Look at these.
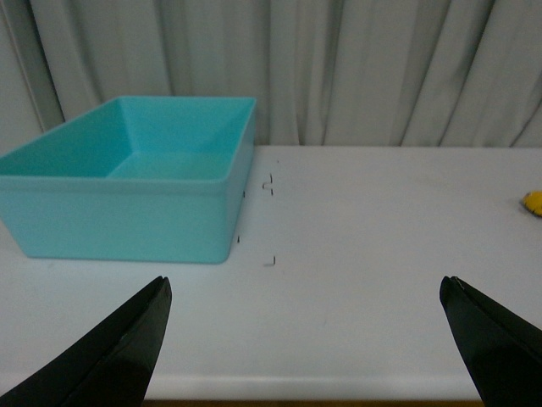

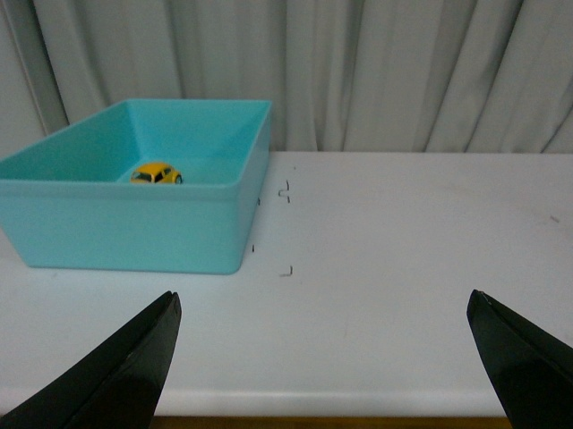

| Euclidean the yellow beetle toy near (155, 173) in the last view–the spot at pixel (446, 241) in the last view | 409 millimeters |
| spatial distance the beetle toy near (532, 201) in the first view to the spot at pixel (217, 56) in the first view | 524 millimeters |
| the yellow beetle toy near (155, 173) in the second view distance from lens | 520 millimeters |
